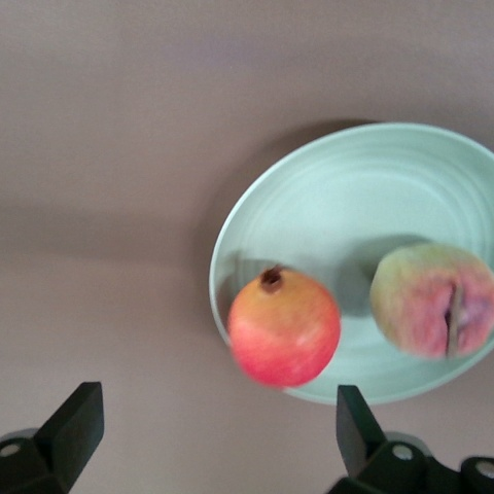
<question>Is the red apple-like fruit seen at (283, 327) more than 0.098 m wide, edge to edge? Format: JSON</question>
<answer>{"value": false}</answer>
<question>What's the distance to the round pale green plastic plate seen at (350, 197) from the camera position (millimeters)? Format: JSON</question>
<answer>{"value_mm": 275}</answer>
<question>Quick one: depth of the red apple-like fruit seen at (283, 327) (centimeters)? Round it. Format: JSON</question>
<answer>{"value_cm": 23}</answer>
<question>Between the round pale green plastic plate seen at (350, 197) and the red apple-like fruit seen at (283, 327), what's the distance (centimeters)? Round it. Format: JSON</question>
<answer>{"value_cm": 10}</answer>
